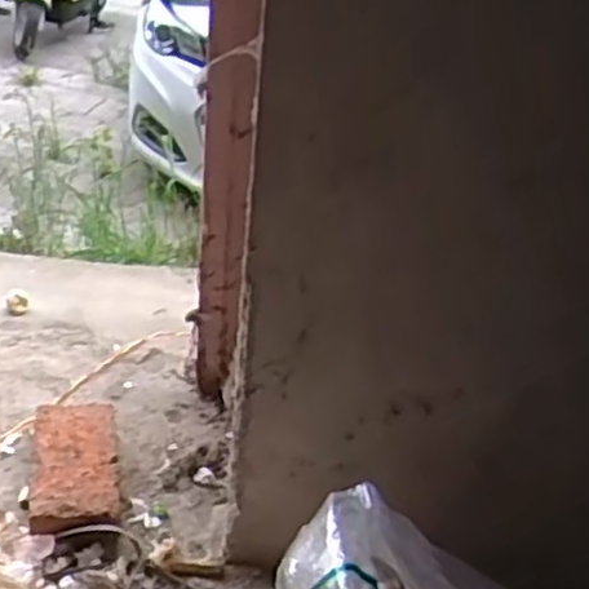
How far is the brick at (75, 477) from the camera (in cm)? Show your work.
Endpoints: (75, 404), (75, 527)
Physical size ≈ 16.1 cm
Apparent size = 527 - 404 = 123 px
Focal length ≈ 860 px
Distance from the camera = focal length · physical size / apparent size = 860 · 16.1 / 123 = 112.6 cm
